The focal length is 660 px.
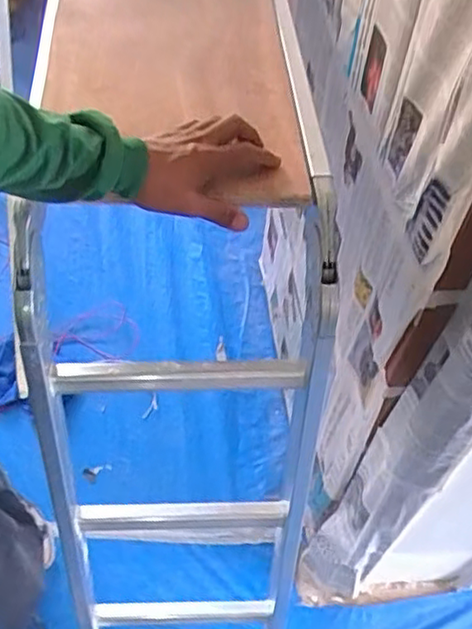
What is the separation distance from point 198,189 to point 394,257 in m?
0.284

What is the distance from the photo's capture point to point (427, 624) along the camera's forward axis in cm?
136.3

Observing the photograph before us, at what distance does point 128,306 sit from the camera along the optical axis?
1.821 m

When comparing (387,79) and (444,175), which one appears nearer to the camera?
(444,175)

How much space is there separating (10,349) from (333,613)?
3.293 feet

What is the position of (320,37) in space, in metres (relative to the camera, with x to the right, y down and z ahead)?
(0.138, -0.459, 1.124)

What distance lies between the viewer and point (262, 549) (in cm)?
141.8

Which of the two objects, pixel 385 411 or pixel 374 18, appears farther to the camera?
pixel 385 411

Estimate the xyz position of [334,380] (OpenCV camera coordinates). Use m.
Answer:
(0.163, 0.111, 1.113)

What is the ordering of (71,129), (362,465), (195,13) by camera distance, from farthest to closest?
(362,465)
(195,13)
(71,129)

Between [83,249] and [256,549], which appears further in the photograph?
[83,249]

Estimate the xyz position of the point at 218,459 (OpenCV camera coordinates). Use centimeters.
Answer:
(-4.4, 34.9, 156.4)

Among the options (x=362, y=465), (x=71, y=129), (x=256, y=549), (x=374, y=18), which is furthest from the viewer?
(x=256, y=549)

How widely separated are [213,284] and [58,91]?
114.9 cm

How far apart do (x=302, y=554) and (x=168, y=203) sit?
0.953 meters

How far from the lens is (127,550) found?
1408mm

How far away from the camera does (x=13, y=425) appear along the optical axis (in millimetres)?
1578

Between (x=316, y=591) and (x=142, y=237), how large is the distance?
1.056 meters

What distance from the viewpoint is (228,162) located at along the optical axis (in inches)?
27.84

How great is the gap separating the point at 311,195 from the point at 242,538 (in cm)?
95.1

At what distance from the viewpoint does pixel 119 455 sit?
1.563 metres

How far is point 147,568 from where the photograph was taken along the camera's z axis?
4.635ft

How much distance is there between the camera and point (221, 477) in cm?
154.2
